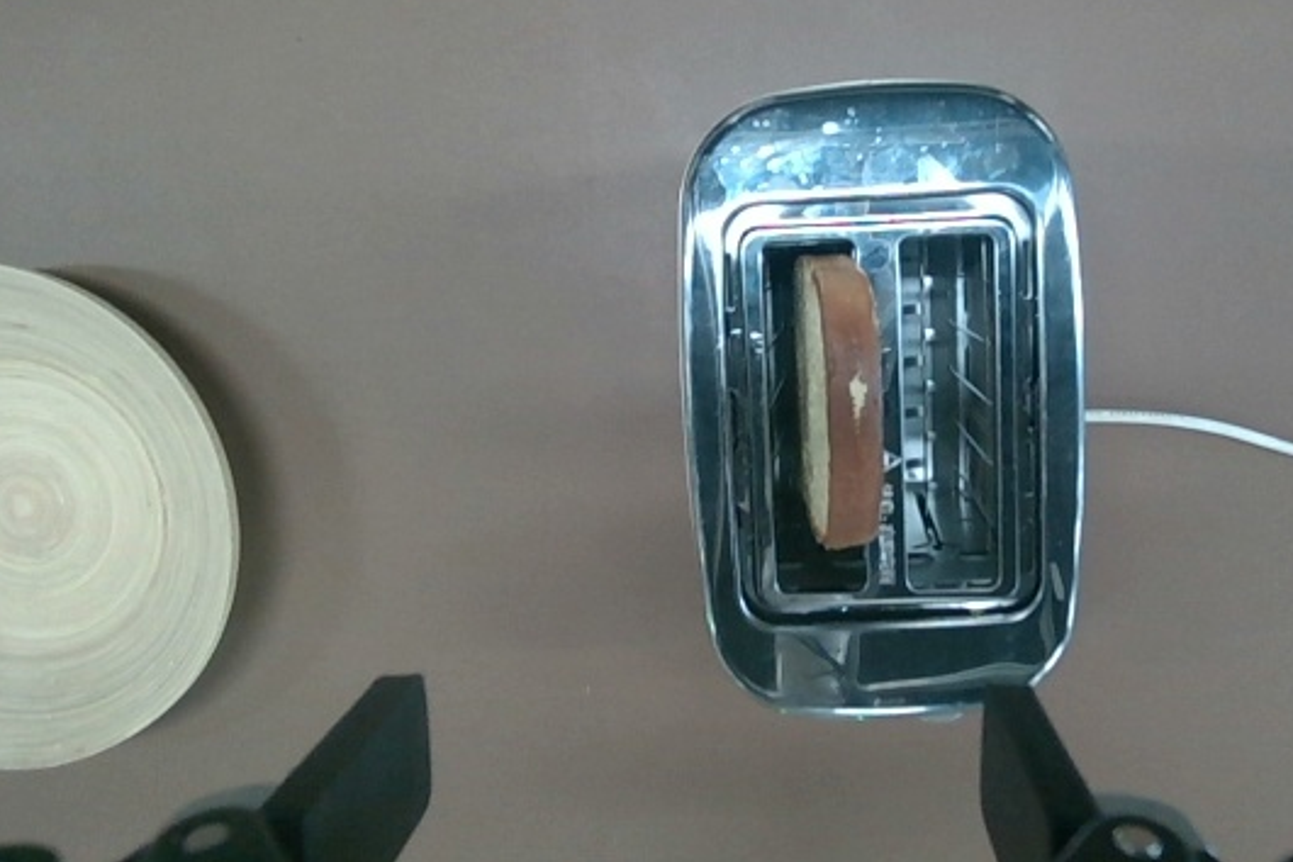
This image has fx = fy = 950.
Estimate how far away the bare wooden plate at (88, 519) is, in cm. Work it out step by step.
True span: about 26.4 cm
Opposite edges: (116, 312), (116, 746)
Apparent span = 746 - 312 = 434 px
Distance = focal length * true span / apparent span = 950 * 26.4 / 434 = 57.8 cm
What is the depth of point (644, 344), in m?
0.55
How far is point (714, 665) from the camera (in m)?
0.57
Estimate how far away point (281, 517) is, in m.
0.57
